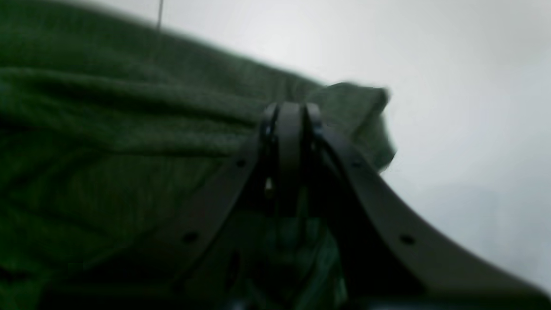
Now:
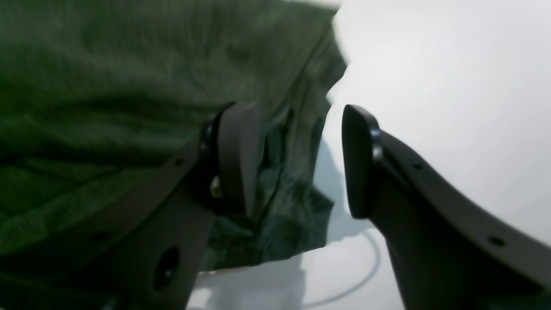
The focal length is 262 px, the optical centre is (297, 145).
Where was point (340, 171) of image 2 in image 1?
hidden
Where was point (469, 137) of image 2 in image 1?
[512, 225]
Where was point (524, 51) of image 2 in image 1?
out of view
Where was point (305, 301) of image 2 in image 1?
out of view
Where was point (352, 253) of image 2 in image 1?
out of view
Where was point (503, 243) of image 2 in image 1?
on the gripper
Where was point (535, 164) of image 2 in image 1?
out of view
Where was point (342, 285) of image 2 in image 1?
out of view
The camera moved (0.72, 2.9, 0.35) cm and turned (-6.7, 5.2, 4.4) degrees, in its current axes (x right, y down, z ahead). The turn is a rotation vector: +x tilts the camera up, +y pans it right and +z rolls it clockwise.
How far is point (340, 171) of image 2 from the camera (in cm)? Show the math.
In image 1: hidden, so can't triangulate
Estimated depth ≈ 18.6 cm
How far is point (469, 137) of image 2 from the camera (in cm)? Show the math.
In image 1: (512, 225)
Lens distortion: small
With the camera's turn undone = (512, 225) rotated by (6.7, -5.2, -4.4) degrees = (474, 174)
Disparity in y = 174 - 137 = 37 px
Pixels from centre = 174 - 145 = 29 px
Depth = (focal length × move down - pixels from centre × move ahead) / disparity = (262 × 2.9 - 29 × 0.35) / 37 = (759.8 - 10.15) / 37 = 749.65 / 37 = 20.3 cm
